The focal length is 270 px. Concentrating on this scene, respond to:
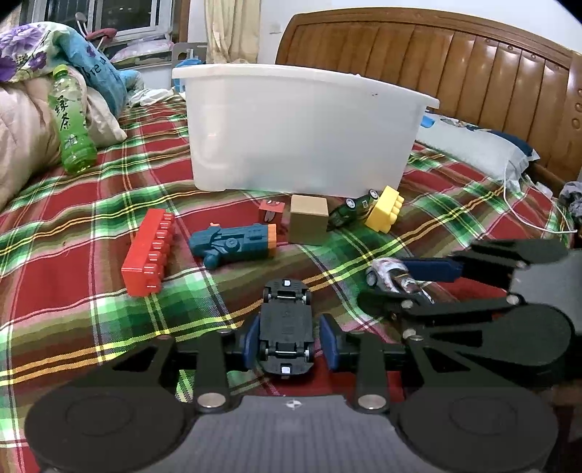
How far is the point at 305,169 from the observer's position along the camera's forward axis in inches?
10.65

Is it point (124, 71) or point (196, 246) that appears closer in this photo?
point (196, 246)

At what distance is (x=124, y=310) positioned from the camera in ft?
0.476

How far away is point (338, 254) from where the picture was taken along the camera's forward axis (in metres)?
0.211

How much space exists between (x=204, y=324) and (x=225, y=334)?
57 millimetres

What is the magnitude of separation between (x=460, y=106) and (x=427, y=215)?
31.23 inches

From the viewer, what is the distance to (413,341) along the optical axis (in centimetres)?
9.0

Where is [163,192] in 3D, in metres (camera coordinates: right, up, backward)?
(-0.140, 0.073, -0.267)

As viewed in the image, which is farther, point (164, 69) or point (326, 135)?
point (164, 69)

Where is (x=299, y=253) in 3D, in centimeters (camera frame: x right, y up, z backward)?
(0.6, 0.5, -20.7)

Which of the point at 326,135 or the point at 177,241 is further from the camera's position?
the point at 326,135

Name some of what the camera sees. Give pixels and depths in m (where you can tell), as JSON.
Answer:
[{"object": "tan cube", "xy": [308, 218], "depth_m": 0.201}, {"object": "white plastic bin", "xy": [298, 127], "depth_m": 0.237}, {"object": "green tea bottle", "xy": [71, 120]}, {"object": "upside-down black toy car", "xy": [287, 323], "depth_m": 0.145}, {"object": "blue toy blaster", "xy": [234, 243], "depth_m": 0.181}, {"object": "yellow brick", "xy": [384, 208], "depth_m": 0.223}]

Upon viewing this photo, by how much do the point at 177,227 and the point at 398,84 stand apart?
3.547 ft

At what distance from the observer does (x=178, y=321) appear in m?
0.150

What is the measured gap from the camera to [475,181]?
40.7 cm

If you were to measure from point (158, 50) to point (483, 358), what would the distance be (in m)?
2.394

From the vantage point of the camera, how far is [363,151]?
25.7cm

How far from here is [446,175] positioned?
0.416m
